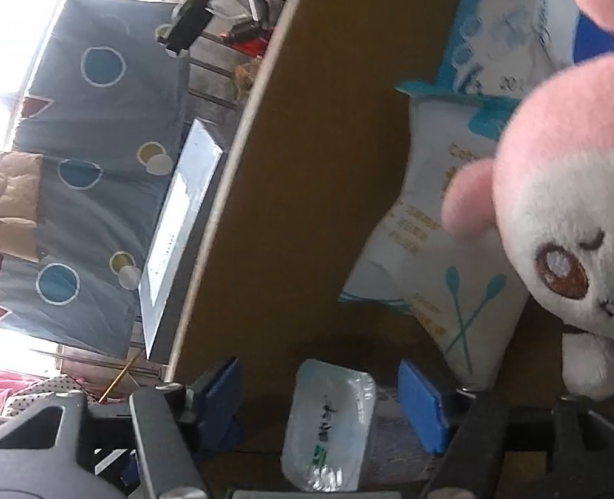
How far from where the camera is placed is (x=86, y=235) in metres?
2.08

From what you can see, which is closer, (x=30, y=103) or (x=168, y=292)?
(x=168, y=292)

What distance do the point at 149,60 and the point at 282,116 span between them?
2.15 metres

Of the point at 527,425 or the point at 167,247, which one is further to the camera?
the point at 167,247

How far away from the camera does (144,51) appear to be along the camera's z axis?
1983 millimetres

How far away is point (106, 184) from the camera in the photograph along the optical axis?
2063mm

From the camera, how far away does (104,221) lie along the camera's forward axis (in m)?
2.11

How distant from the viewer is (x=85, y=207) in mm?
2043

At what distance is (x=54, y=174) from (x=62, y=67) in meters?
0.53

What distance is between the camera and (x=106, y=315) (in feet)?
7.33

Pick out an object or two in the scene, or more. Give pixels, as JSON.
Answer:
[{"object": "cup", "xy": [329, 427]}, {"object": "white cotton swab pack", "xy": [438, 266]}]

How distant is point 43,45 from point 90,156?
2.215 feet

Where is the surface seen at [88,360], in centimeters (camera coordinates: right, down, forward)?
(-126.9, 63.1, 234.5)

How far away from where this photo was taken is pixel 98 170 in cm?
202.5

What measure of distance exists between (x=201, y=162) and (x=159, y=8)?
145.1cm

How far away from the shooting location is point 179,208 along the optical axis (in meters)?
1.14

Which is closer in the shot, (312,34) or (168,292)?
(312,34)

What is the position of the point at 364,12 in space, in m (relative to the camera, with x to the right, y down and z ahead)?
(0.028, -0.119, 0.203)
